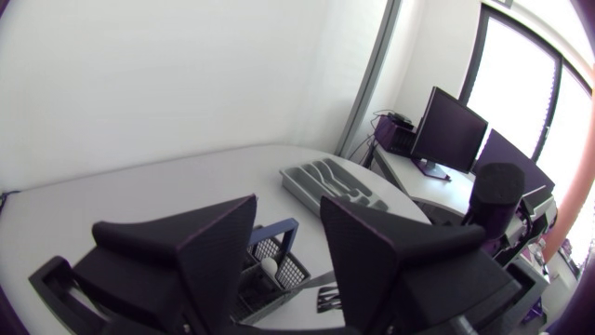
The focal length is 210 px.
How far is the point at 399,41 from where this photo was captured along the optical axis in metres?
1.479

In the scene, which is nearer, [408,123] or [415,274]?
[415,274]

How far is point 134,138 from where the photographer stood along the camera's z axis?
0.555 metres

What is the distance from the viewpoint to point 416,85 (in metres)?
1.827

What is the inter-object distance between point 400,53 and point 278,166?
1623mm

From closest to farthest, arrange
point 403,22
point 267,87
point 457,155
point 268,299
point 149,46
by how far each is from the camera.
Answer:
point 268,299
point 149,46
point 267,87
point 457,155
point 403,22

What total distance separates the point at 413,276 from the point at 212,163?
30.36 inches

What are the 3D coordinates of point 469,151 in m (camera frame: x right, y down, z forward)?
(1.309, -0.004, 1.116)

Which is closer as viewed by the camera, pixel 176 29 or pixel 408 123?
pixel 176 29

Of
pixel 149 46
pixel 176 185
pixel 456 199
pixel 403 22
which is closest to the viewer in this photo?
pixel 149 46

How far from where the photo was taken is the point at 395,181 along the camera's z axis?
110.9cm

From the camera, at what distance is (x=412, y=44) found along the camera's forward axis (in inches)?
67.08

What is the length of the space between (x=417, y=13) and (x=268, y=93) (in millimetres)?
1932

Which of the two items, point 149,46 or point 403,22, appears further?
point 403,22

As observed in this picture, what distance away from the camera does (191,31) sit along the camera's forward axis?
20.45 inches

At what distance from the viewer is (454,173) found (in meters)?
1.427

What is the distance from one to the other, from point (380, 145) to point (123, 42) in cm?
153.6

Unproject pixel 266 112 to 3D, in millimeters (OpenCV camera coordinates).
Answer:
(-98, -174, 912)

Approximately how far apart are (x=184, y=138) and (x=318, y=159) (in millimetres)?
532

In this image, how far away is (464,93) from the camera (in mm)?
1523

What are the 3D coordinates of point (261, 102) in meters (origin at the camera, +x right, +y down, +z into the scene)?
(-0.114, -0.206, 0.869)

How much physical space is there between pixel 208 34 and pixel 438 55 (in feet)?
7.026

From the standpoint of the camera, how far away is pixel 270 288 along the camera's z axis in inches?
12.34
